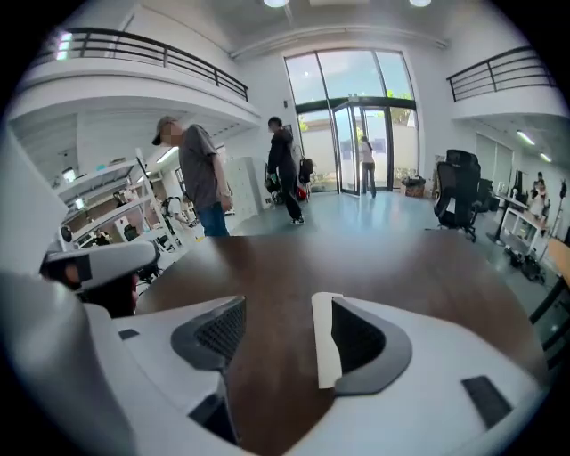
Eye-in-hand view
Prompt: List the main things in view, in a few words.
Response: Gripper jaws, dark table, pale flat object, people, black office chair, glass doors, shelves, balcony railings

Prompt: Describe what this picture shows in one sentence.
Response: A fisheye view shows an open gripper over a dark wooden table with a flat, pale object by one jaw, in a bright, high-ceilinged room where people stand or walk near tall glass doors.

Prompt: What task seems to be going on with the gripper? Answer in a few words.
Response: Gripping or releasing a flat, pale object

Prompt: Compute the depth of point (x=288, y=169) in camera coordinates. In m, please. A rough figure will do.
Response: ~1.8 m

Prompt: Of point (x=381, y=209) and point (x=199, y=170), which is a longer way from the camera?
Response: point (x=381, y=209)

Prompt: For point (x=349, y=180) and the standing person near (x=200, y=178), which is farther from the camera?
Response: point (x=349, y=180)

